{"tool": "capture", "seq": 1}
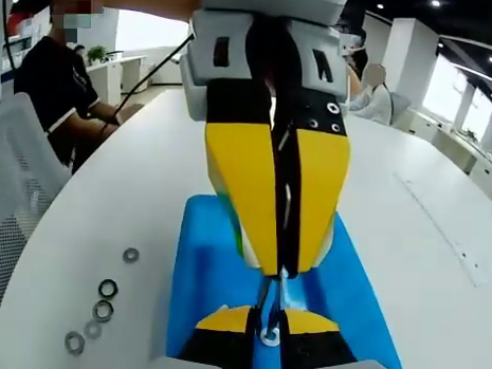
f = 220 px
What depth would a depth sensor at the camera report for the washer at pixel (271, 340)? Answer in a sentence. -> Its depth is about 124 mm.
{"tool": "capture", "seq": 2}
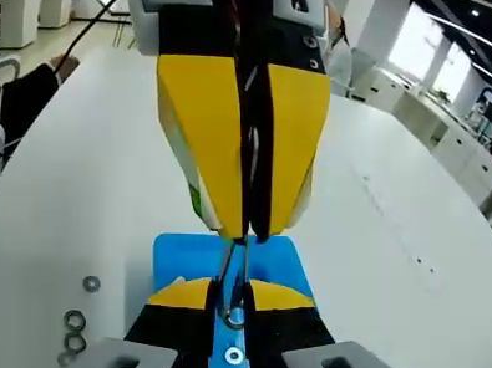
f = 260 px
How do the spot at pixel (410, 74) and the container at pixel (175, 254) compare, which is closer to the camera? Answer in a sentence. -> The container at pixel (175, 254) is the nearer one.
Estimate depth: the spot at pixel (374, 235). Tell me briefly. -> Somewhere near 366 mm.
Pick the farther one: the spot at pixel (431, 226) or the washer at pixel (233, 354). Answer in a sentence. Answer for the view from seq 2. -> The spot at pixel (431, 226) is further.
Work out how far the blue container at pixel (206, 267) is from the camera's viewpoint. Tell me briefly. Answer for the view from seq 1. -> Approximately 169 mm.
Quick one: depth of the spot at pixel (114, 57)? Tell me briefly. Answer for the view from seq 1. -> Approximately 3287 mm.
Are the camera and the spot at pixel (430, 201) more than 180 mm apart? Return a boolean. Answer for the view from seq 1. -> true
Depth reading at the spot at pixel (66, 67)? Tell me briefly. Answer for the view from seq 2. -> 671 mm from the camera.
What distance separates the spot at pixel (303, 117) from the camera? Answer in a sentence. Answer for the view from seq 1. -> The camera is 83 mm from the spot at pixel (303, 117).
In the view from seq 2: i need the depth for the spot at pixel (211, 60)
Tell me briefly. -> Around 74 mm.
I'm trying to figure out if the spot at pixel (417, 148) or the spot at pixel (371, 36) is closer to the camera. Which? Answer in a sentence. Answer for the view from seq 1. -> I'd say the spot at pixel (417, 148).
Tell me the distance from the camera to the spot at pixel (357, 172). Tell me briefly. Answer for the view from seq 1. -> Around 361 mm.
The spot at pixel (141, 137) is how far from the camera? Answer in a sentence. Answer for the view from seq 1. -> Its depth is about 369 mm.
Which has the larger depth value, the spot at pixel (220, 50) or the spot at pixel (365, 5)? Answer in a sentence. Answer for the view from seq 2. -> My answer is the spot at pixel (365, 5).
